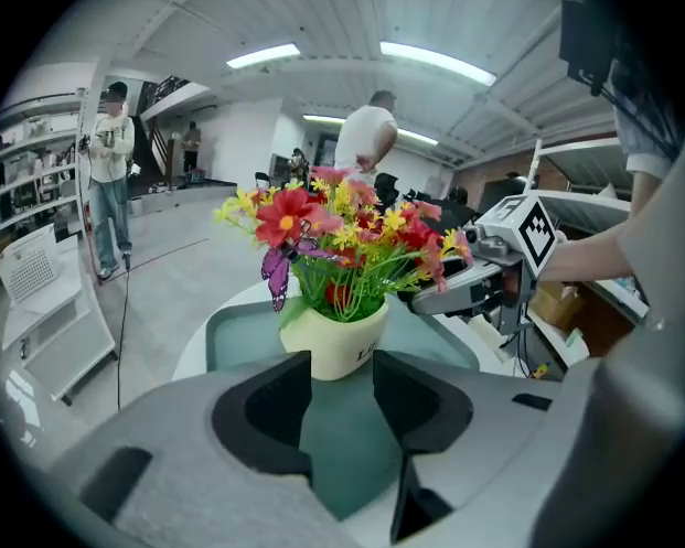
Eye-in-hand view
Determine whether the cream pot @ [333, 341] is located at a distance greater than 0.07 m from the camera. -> yes
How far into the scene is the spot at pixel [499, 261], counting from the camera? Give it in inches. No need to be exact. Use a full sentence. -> The spot at pixel [499, 261] appears at a camera distance of 5 in.
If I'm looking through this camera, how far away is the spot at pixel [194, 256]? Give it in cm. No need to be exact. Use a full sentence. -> The spot at pixel [194, 256] appears at a camera distance of 138 cm.
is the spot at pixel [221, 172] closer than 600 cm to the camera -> yes
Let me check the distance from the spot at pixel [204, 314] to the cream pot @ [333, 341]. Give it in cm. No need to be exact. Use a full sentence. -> The estimated distance from the cream pot @ [333, 341] to the spot at pixel [204, 314] is 123 cm.
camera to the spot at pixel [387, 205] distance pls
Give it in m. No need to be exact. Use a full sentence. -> Relative to the camera, the spot at pixel [387, 205] sits at a depth of 2.18 m.
